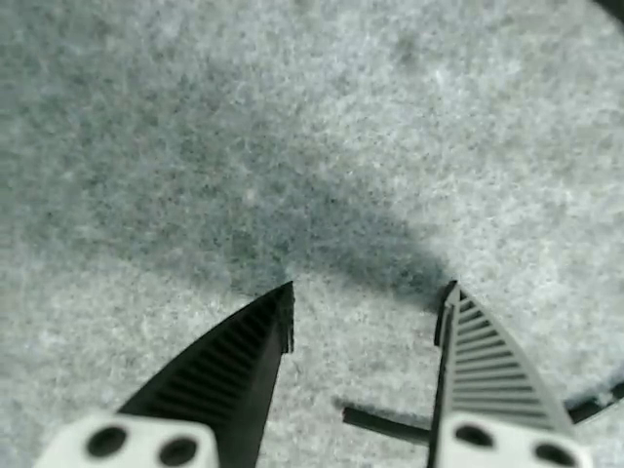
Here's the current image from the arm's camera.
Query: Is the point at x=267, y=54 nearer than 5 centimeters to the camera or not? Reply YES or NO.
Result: NO.
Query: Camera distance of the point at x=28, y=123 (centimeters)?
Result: 11.0
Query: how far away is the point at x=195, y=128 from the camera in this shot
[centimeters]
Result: 10.9
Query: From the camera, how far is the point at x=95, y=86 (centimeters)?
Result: 10.7
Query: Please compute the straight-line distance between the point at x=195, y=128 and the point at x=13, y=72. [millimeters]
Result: 45
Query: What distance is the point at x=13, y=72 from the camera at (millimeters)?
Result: 106
